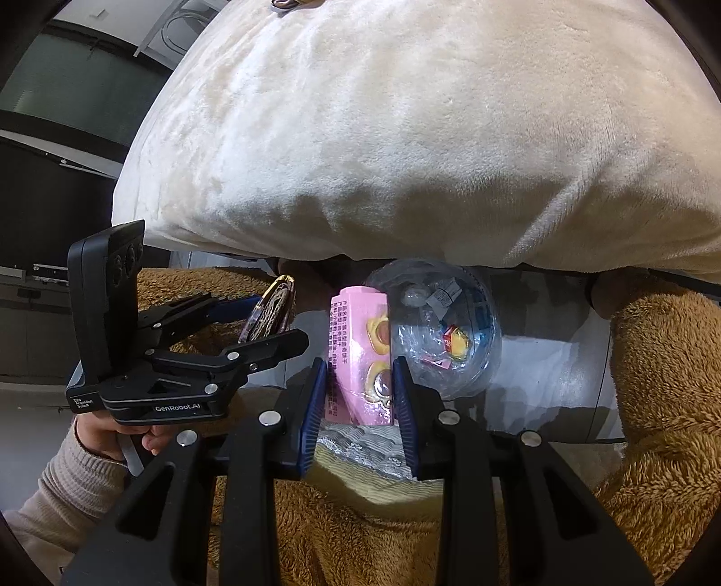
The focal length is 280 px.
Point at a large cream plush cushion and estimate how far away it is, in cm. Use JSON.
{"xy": [428, 135], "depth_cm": 12.3}
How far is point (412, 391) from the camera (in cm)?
9.2
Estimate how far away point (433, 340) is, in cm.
54.9
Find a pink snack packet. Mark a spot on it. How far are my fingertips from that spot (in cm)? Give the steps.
Where the fingertips would meet: at (359, 375), depth ≈ 12.9 cm
Pink snack packet: at (361, 360), depth ≈ 11.3 cm
Ahead = object depth - fingertip depth = 11.3 - 12.9 = -1.6 cm
Right of the fingertips ≈ 0.1 cm
Down from the fingertips ≈ -1.1 cm
Total distance = sqrt(ahead^2 + right^2 + down^2) = sqrt((-1.6)^2 + 0.1^2 + (-1.1)^2) = 1.9 cm
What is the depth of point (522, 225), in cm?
14.9
